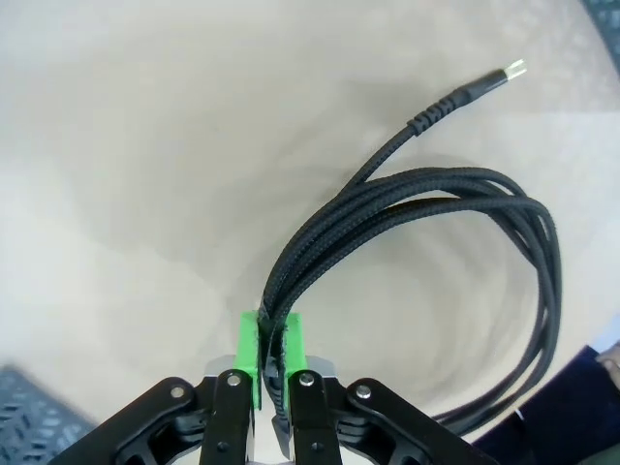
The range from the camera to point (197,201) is 15.2 cm.
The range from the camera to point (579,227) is 17.3 cm.
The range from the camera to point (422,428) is 7.8 cm.
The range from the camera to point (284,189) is 15.3 cm.
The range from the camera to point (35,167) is 13.6 cm.
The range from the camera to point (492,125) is 14.8 cm.
